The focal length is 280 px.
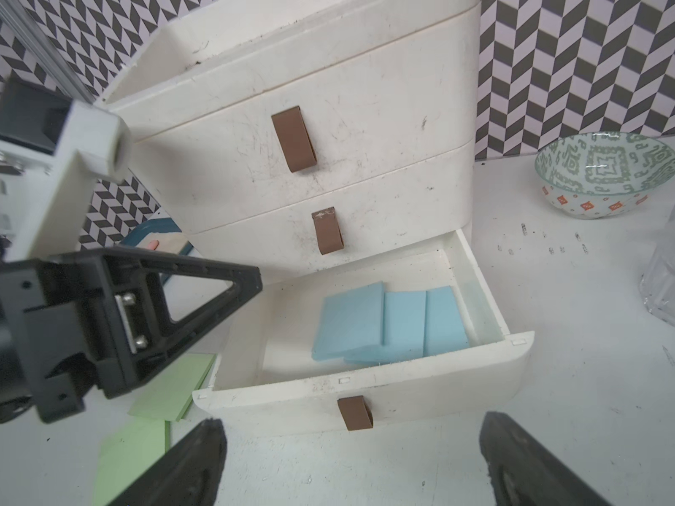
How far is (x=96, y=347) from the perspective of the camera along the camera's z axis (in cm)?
13.1

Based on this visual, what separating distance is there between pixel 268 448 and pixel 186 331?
15.4 centimetres

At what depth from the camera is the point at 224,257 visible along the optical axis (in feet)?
0.881

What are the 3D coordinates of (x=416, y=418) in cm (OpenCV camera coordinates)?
(6.6, 13.0, 23.8)

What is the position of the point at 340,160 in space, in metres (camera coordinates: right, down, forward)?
(0.002, -0.067, 0.221)

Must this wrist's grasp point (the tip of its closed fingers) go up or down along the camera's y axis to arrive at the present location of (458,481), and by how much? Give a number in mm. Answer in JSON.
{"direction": "down", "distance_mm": 104}

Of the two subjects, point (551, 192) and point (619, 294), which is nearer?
point (619, 294)

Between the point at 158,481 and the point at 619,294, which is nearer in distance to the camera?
the point at 158,481

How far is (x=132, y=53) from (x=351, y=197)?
0.584 meters

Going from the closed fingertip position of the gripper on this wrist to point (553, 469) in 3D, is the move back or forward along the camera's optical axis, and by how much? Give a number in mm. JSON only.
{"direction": "back", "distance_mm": 30}

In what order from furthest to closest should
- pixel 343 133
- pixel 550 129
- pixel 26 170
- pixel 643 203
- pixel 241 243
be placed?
pixel 550 129, pixel 643 203, pixel 241 243, pixel 343 133, pixel 26 170

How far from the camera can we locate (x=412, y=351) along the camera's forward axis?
0.263 meters

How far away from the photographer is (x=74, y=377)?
12.1 centimetres

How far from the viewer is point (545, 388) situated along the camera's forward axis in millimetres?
237

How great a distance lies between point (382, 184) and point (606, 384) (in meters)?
0.228

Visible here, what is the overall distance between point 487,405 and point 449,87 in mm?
227

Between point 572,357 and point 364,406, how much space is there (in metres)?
0.184

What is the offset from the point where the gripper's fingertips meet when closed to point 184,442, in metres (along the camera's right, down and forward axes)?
(-0.044, -0.003, -0.016)

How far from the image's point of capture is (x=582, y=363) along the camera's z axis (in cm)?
24.4

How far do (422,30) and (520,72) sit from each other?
339 mm

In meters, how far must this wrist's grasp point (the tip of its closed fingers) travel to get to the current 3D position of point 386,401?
0.133

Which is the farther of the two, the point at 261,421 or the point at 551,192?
the point at 551,192

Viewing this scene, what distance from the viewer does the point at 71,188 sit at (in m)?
0.140

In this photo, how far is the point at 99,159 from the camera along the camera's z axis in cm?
14.4

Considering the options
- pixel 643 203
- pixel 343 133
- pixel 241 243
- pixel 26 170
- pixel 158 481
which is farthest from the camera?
pixel 643 203

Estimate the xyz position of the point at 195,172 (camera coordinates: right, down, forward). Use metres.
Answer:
(-0.108, -0.057, 0.212)

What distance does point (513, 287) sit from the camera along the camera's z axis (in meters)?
0.304
